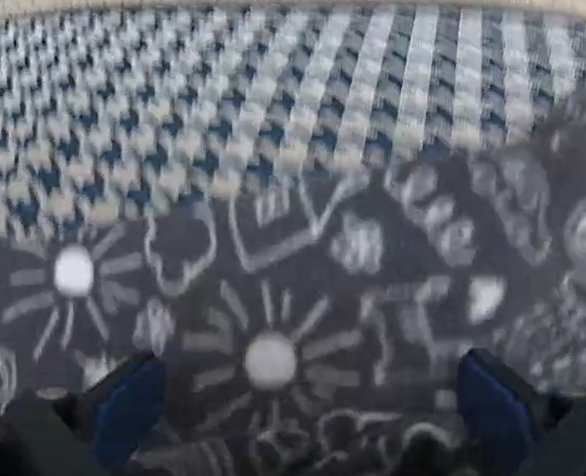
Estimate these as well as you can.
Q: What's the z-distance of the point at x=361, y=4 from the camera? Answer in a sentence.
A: The point at x=361, y=4 sits about 0.345 metres away.
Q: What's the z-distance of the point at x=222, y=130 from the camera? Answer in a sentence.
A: The point at x=222, y=130 sits about 0.281 metres away.
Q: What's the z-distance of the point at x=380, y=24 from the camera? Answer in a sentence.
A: The point at x=380, y=24 sits about 0.328 metres away.
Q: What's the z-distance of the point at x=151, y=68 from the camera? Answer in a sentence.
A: The point at x=151, y=68 sits about 0.321 metres away.
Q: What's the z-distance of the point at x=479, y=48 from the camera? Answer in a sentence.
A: The point at x=479, y=48 sits about 0.303 metres away.
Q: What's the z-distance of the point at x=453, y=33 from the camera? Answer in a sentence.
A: The point at x=453, y=33 sits about 0.315 metres away.
